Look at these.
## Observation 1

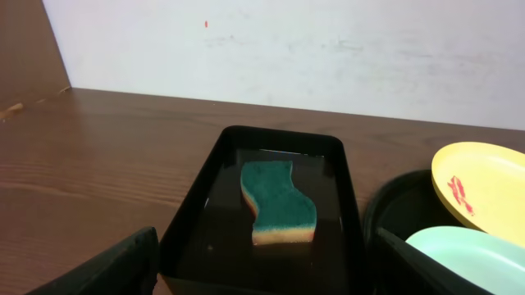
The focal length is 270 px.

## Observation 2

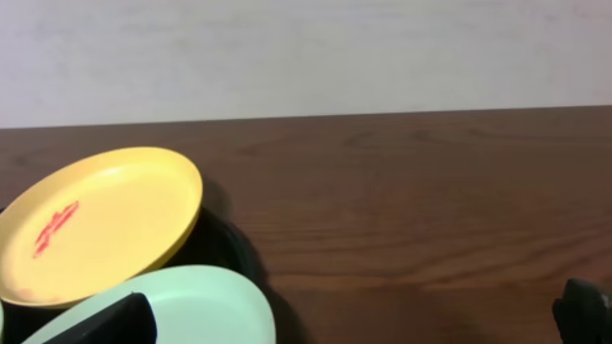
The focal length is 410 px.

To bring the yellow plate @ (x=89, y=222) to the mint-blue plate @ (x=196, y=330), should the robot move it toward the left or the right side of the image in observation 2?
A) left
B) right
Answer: B
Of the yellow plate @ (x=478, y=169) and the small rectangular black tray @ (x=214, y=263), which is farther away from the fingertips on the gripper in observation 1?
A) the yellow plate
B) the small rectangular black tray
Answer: A
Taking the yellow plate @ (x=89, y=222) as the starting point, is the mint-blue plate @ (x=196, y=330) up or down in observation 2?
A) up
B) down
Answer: B
